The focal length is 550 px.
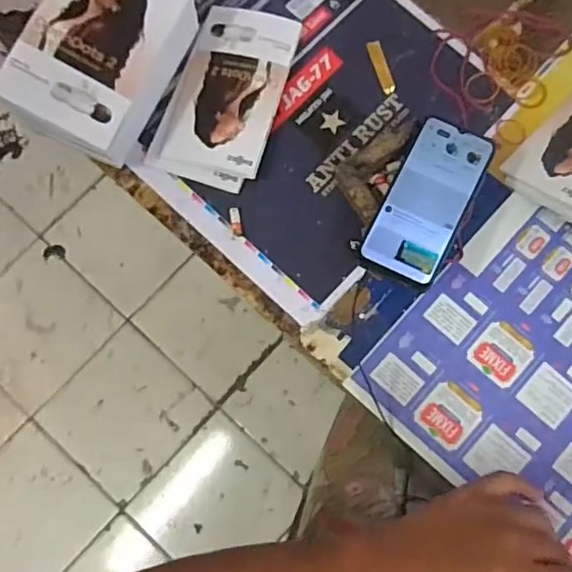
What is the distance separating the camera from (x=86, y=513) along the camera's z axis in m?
1.281

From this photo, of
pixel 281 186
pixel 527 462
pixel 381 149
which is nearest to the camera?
pixel 527 462

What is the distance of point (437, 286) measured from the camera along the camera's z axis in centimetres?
52.5

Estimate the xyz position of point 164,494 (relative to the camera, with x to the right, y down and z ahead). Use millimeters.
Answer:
(-253, 466, 1255)

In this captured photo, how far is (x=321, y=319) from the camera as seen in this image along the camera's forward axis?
53.7cm

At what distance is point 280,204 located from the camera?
57.6cm

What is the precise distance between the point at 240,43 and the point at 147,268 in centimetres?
82.1

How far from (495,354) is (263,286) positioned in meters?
0.237

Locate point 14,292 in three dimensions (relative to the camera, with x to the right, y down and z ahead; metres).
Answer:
(-0.597, 0.025, 1.426)

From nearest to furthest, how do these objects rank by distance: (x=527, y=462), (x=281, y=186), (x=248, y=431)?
(x=527, y=462) < (x=281, y=186) < (x=248, y=431)

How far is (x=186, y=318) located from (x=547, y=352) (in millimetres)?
947

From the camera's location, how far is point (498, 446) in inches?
18.74

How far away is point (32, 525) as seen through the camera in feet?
4.291

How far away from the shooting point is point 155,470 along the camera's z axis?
4.173 feet

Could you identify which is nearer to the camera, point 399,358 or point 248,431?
point 399,358

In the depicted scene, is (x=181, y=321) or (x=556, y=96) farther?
(x=181, y=321)

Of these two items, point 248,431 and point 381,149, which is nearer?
point 381,149

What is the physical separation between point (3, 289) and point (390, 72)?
1150 millimetres

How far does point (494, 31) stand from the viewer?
0.580 m

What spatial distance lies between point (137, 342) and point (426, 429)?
0.965 meters

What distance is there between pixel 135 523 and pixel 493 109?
3.689 feet

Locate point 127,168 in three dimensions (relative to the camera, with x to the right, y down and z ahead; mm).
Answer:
(-149, -115, 611)

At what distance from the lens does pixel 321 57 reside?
23.80 inches
